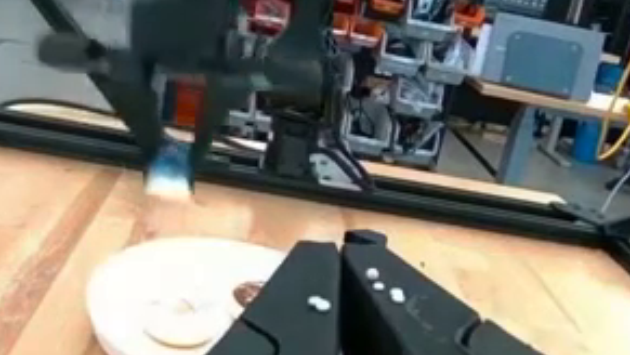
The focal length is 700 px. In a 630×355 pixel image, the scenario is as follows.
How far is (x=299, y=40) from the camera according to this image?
679mm

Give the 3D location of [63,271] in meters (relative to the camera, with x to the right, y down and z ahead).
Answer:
(-0.179, 0.067, 0.491)

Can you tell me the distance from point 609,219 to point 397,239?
0.266m

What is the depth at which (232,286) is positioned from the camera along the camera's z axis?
1.645ft

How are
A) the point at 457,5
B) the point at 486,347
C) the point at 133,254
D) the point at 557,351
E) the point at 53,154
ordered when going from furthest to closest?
1. the point at 457,5
2. the point at 53,154
3. the point at 557,351
4. the point at 133,254
5. the point at 486,347

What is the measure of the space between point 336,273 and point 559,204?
2.597 feet

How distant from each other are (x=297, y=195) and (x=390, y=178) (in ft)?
0.425

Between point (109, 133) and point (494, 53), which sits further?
point (494, 53)

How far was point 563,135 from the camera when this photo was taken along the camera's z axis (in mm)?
3804

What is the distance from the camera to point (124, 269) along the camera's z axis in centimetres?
47.6

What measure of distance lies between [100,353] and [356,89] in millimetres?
1849

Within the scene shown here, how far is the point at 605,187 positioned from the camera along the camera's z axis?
11.039 feet

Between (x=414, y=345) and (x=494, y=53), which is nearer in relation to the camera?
(x=414, y=345)

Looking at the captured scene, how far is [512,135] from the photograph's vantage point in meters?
2.410

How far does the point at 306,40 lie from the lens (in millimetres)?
679

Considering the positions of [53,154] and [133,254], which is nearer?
[133,254]

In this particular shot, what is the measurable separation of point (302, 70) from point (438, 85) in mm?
1507

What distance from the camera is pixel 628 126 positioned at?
214.0 cm

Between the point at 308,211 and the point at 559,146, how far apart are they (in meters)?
3.325

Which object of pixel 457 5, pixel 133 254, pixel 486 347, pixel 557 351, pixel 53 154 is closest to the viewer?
pixel 486 347

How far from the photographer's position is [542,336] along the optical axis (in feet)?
1.852

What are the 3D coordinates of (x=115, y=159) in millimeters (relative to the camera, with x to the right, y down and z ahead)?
(-204, -19, 703)

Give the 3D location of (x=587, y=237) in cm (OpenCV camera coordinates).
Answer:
(29.0, 6.2, 77.6)
